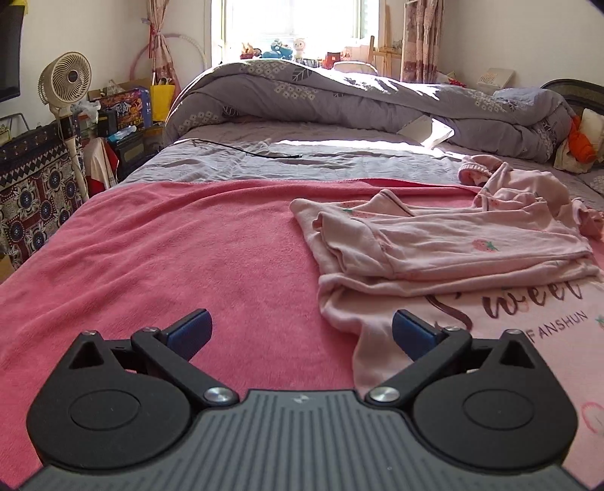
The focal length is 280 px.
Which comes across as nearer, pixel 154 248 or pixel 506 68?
pixel 154 248

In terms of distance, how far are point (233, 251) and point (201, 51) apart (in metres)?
2.41

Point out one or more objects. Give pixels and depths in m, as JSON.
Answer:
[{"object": "pink fleece blanket", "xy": [169, 246], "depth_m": 0.255}]

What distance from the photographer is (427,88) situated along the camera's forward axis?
895 millimetres

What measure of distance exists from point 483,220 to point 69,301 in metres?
0.47

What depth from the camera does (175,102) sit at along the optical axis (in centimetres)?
87.4

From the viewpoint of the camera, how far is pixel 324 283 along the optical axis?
0.19 meters

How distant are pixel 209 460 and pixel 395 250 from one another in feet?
0.71

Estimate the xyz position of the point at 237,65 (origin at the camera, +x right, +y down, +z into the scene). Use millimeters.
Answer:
(-230, -629, 823)

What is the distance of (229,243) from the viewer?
26.4 cm

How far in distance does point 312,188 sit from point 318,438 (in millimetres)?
339

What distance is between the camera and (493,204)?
0.36 m

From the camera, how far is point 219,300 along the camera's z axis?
0.638 feet

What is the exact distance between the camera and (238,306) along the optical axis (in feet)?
0.63

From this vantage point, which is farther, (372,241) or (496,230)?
(496,230)

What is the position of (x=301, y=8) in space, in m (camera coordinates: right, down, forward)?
(-0.025, -2.535, 2.219)

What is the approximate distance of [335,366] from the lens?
0.15 meters
